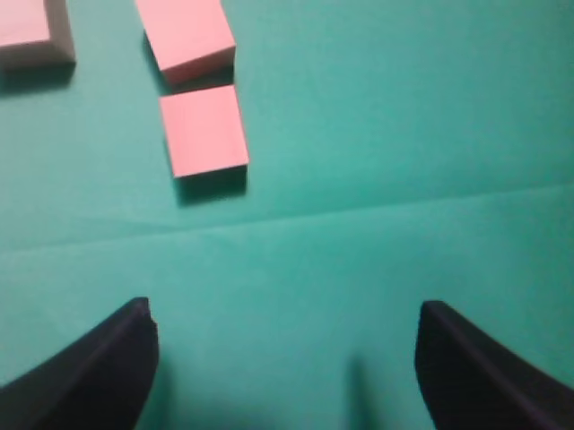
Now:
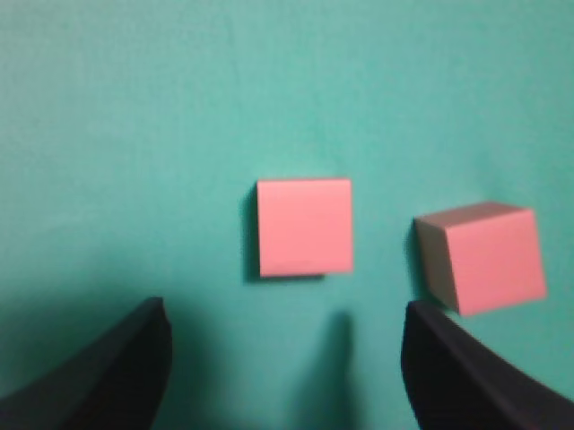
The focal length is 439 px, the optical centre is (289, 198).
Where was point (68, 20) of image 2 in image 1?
out of view
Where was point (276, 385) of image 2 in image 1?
[36, 191]
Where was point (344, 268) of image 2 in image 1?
[41, 30]
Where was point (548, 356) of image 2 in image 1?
[302, 140]
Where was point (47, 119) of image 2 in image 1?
out of view
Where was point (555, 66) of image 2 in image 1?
out of view
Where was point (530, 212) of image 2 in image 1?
out of view
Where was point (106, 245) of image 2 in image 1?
out of view
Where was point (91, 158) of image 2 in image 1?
out of view
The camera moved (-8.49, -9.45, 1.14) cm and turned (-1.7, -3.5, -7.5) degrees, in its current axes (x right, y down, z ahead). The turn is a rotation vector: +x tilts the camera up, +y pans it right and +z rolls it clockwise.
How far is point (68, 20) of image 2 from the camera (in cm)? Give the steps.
In image 1: out of view, so can't triangulate
Depth: about 16.1 cm
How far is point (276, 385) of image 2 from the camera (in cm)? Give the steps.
In image 1: (36, 191)
Lens distortion: small
With the camera's turn undone = (36, 191) rotated by (1.7, 3.5, 7.5) degrees = (74, 148)
Shift in y = 148 - 385 = -237 px
Pixels from centre = 148 - 198 = -50 px
Depth = (focal length * move down - pixels from centre * move ahead) / shift = (439 * (-9.45) - (-50) * 1.14) / (-237) = (-4148.55 - (-57)) / (-237) = -4091.55 / (-237) = 17.3 cm
